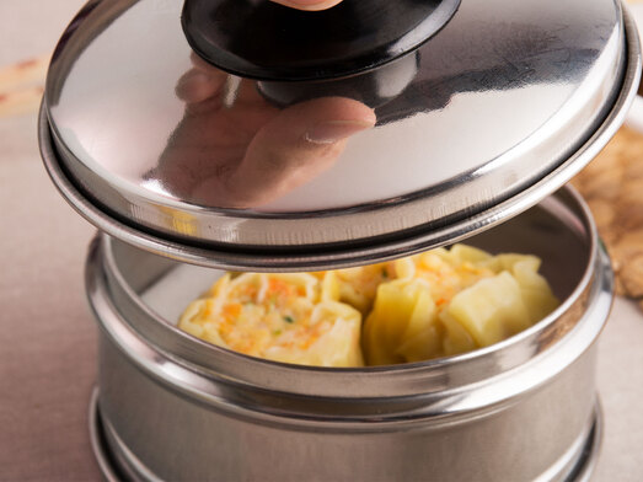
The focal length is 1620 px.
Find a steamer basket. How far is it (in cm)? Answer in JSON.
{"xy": [352, 406], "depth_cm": 36.1}
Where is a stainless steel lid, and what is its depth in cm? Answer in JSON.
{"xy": [385, 175], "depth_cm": 32.4}
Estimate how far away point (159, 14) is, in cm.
37.1
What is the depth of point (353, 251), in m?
0.324
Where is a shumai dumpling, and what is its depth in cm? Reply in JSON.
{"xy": [454, 304], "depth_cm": 39.4}
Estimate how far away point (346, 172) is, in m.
0.326
